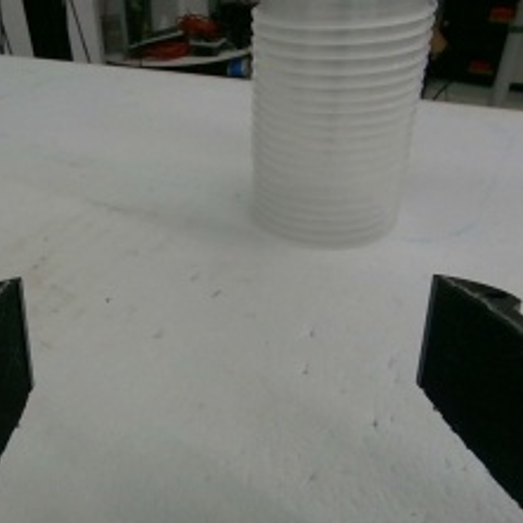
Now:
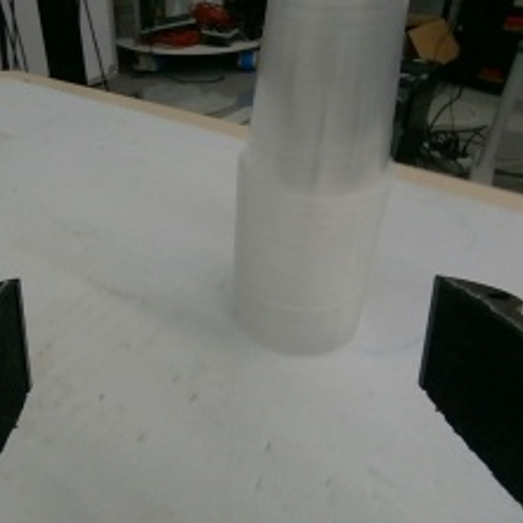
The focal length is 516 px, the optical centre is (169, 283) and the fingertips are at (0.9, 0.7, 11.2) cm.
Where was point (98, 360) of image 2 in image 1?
[102, 268]
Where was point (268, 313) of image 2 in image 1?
[294, 218]
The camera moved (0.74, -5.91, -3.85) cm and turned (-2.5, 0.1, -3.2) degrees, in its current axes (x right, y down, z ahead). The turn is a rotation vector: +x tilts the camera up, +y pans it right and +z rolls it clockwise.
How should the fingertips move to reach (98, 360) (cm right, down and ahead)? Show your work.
Same point in image 1: (102, 268)
Lens distortion: small
Corrected for the turn = (102, 268) rotated by (2.5, -0.1, 3.2) degrees = (102, 242)
Disparity in y = 242 - 360 = -118 px
Pixels from centre = 242 - 283 = -41 px
Depth = (focal length · move down - pixels from centre · move ahead) / disparity = (516 · (-5.91) - (-41) · (-3.85)) / (-118) = (-3049.56 - 157.85) / (-118) = -3207.41 / (-118) = 27.2 cm
Right of the camera = (x - centre x) · depth / focal length = (98 - 169) · 27.2 / 516 = -3.7 cm
Down from the camera = (y - centre y) · depth / focal length = (360 - 283) · 27.2 / 516 = 4.1 cm
From the fingertips = (right, down, depth) - fingertips = (-3.7, 4.1, 27.2) - (0.9, 0.7, 11.2) = (-4.6, 3.4, 16.0) cm
Would the fingertips close on that exact spot? no
